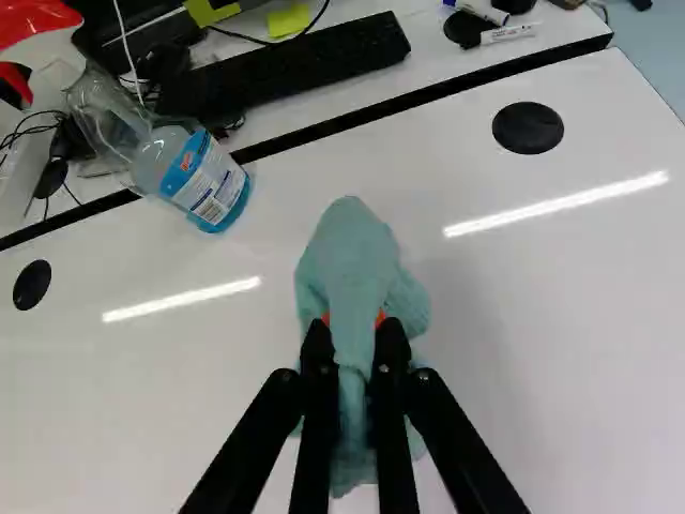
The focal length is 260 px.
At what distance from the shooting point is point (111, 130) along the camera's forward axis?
23.4cm

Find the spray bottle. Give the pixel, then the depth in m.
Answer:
(210, 185), 0.324 m

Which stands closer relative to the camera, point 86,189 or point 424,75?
point 424,75

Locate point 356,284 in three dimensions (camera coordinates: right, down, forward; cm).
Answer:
(0.2, 1.0, 13.7)

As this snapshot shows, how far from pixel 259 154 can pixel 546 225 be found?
0.431 meters

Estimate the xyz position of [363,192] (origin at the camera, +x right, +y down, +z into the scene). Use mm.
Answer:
(14, -104, 365)

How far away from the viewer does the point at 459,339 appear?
0.945 ft

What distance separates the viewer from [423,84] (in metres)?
0.398

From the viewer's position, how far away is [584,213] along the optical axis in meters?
0.305

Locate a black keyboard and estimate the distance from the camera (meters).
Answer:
[294,67], 0.422 meters

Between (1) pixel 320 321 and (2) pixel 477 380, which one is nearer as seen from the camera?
(1) pixel 320 321

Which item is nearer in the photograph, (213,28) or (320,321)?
(320,321)

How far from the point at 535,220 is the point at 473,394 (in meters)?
0.220

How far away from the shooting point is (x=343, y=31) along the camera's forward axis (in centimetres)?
43.2

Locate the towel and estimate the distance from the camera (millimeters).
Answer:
[348,252], 148 millimeters

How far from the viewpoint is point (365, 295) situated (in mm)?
134

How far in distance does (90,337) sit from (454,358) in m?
0.514

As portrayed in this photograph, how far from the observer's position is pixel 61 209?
0.457 metres

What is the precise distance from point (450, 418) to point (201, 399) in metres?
0.333

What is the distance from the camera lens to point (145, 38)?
1.764 ft
